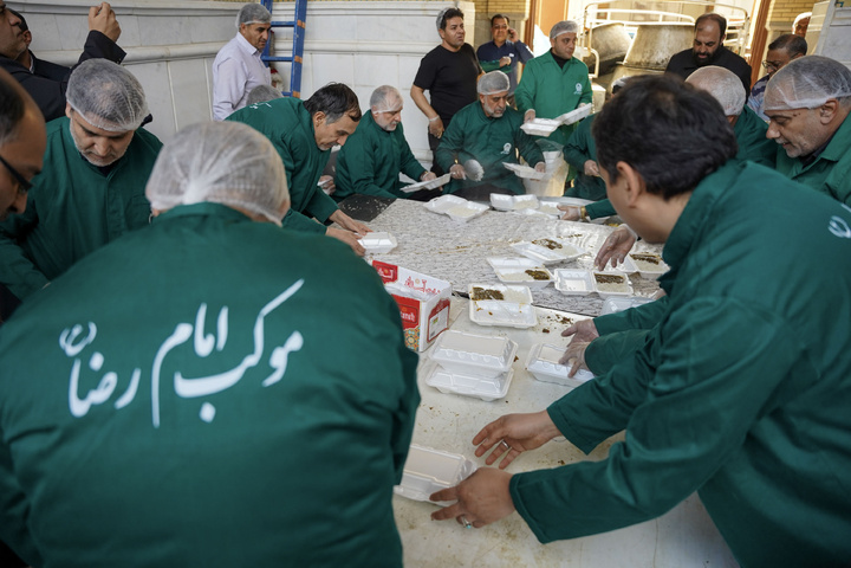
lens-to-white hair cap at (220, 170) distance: 1.12 meters.
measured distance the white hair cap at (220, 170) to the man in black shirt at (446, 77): 3.39 meters.
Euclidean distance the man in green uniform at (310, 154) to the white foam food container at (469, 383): 1.21 meters.
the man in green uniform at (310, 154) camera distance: 2.53 meters.
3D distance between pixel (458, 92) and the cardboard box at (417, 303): 2.86 meters.
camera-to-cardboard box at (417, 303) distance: 1.76 meters.
